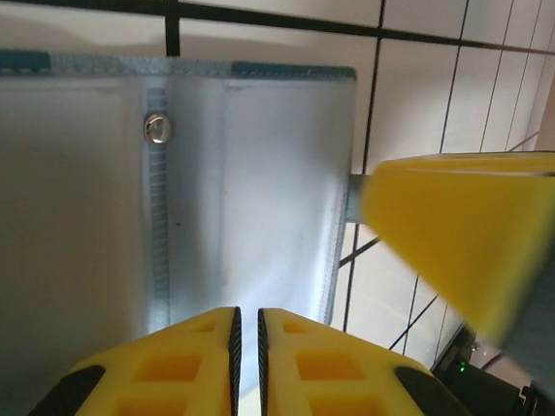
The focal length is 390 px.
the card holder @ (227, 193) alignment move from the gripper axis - Left by 0.6 centimeters; up by 2.5 centimeters.
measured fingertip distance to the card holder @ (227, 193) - 3.4 centimeters.
